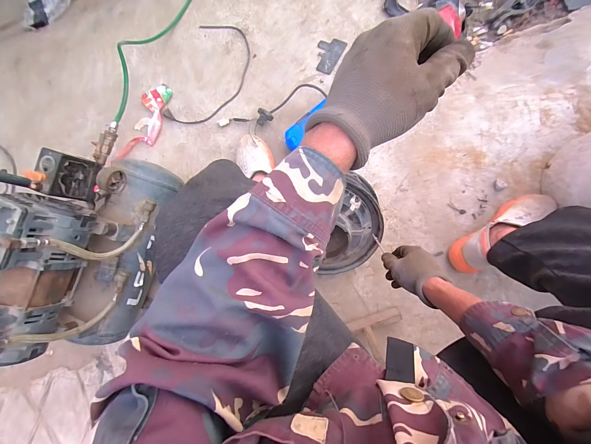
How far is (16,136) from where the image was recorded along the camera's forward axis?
862 mm

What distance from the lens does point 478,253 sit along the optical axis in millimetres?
625

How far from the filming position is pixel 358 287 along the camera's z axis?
0.739 meters

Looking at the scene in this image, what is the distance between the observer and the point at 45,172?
45.6 cm

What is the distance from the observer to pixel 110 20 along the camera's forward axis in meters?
0.920

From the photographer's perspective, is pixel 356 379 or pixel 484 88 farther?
pixel 484 88

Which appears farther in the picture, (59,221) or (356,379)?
(59,221)

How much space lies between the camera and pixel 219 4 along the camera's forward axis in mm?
874

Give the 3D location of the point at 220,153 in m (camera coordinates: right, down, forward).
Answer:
(-0.226, -0.208, 0.816)

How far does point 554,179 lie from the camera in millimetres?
662

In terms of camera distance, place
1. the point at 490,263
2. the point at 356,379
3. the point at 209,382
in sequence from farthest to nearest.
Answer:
the point at 490,263 → the point at 356,379 → the point at 209,382

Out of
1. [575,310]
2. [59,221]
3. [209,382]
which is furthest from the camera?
[59,221]

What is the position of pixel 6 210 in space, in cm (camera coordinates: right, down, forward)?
(-42.2, -1.7, 39.4)

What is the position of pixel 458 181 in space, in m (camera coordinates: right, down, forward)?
(0.433, -0.107, 0.718)

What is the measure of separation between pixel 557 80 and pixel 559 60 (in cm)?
6.8

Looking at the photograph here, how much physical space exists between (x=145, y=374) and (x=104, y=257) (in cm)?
48.4

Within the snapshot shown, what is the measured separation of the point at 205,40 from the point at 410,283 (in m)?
0.928

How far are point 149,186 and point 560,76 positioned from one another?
1.103 metres

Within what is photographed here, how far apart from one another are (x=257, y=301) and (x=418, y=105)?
19.6 centimetres

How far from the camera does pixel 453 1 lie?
77.1 cm

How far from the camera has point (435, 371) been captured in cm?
30.5

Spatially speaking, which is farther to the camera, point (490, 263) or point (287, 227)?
point (490, 263)

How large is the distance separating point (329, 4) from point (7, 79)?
109.3 cm
